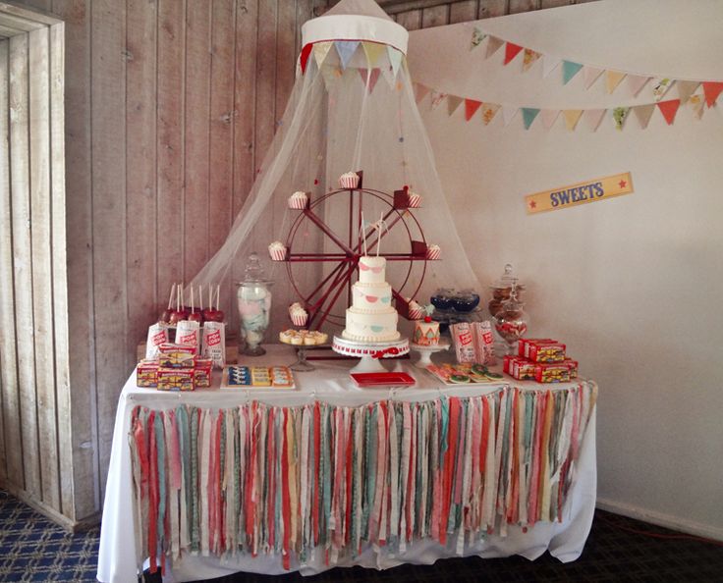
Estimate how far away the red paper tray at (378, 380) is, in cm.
210.5
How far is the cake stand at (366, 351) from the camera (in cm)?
207.6
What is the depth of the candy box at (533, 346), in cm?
229.5
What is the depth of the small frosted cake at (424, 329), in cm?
227.5
